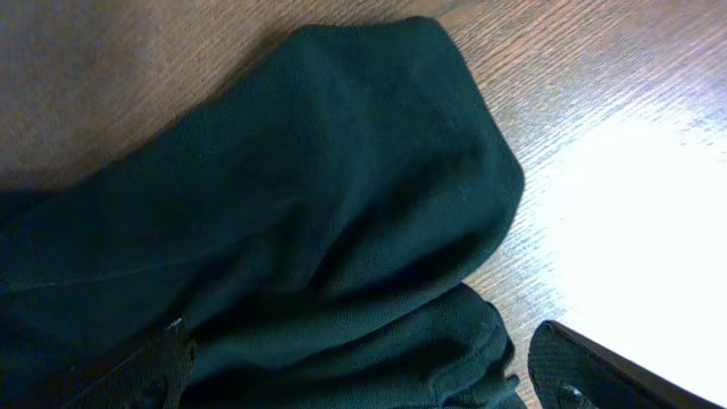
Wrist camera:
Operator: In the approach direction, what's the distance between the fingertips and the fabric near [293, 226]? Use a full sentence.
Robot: Along the tool axis, the fabric near [293, 226] sits beyond the tool tip by 85 mm.
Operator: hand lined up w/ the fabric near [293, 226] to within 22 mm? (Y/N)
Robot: N
